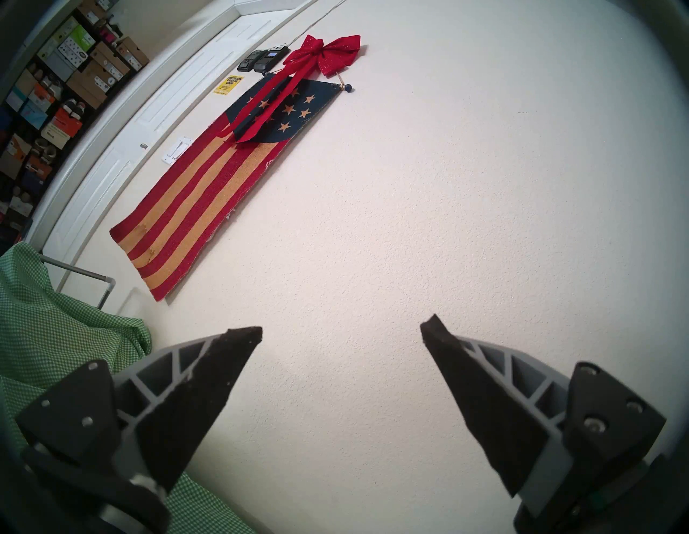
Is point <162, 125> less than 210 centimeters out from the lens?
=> yes
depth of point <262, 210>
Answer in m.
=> That's 0.589 meters.
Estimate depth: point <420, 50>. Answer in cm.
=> About 66.2 centimeters.
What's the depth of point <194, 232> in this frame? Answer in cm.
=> Maybe 62.1 centimeters.
